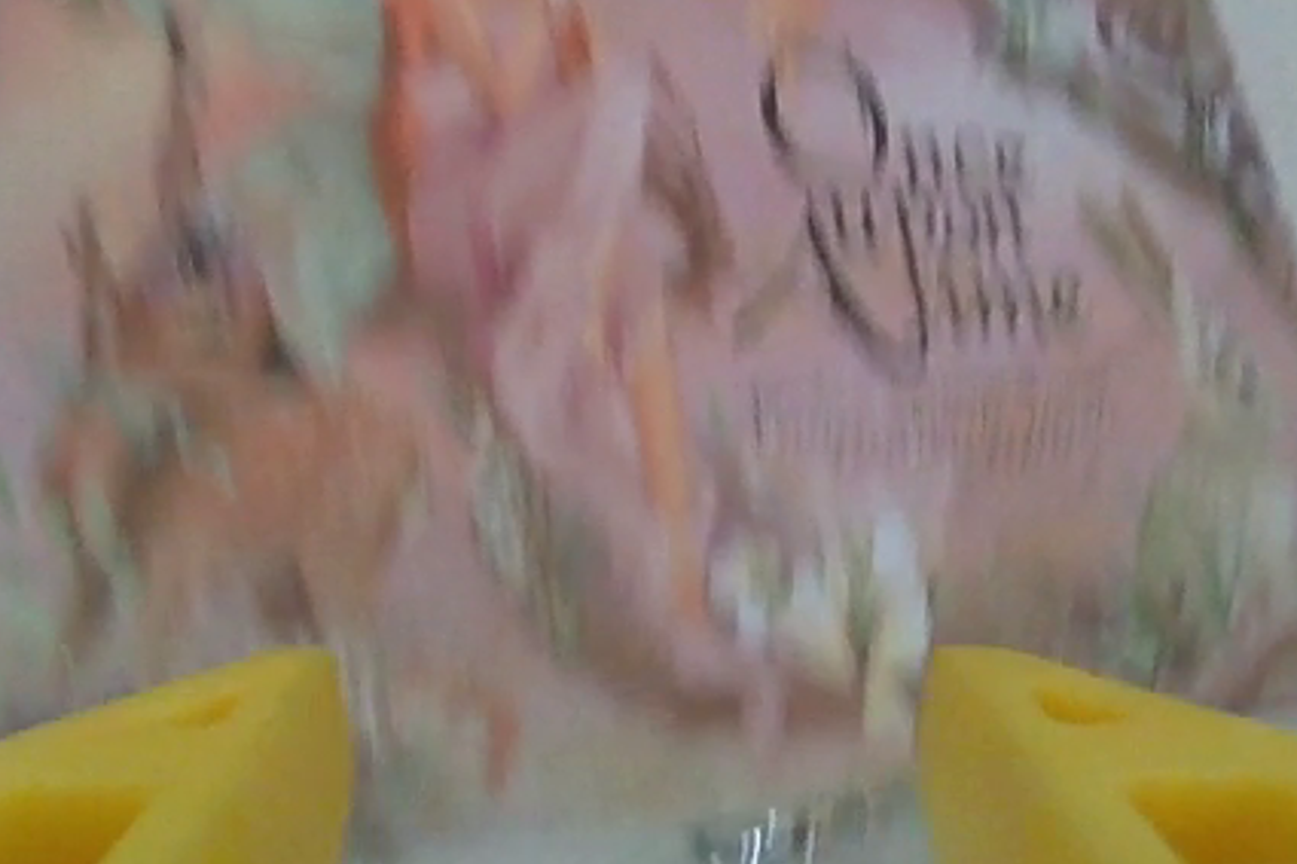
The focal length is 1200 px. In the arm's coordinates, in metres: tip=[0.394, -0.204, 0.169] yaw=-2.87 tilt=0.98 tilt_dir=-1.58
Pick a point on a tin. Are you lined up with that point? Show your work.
Tin: pixel (642, 221)
Where the gripper would land if lowered vertically: (424, 766)
Error right in the image: about 0.029 m
Error up in the image: about 0.081 m
Image right, in the arm's axes = (cos(yaw), sin(yaw)) = (cos(-2.87), sin(-2.87)) = (-0.963, -0.268)
Image up, in the arm's axes = (-sin(yaw), cos(yaw)) = (0.268, -0.963)
Move = error right * image right + error up * image up = 0.029 * (-0.963, -0.268) + 0.081 * (0.268, -0.963) = (-0.006, -0.086) m
Target = tip + move = (0.394, -0.204) + (-0.006, -0.086) = (0.388, -0.290) m
Distance to move = sqrt((-0.006)^2 + (-0.086)^2) = 0.086 m
Lined up (within 0.02 m)? 0.086 >= 0.02, so no
